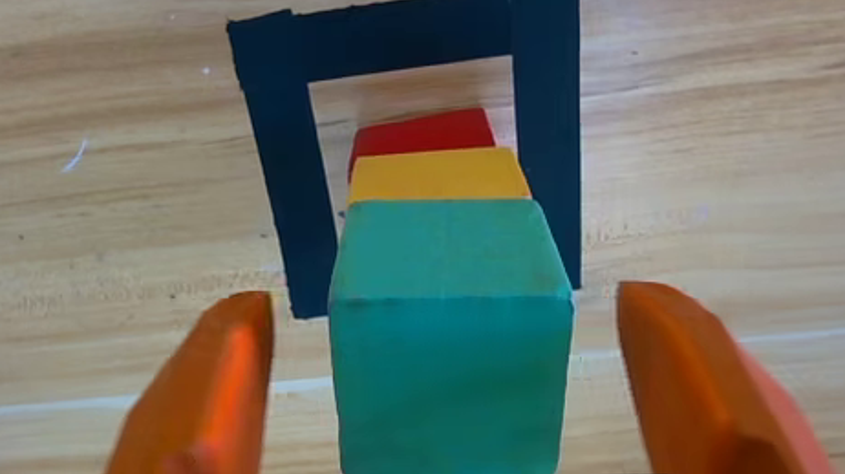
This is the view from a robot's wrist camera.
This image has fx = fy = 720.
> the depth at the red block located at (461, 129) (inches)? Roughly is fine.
Somewhere near 8 inches.
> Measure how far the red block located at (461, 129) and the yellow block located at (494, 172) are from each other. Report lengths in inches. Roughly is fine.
That's roughly 2 inches.
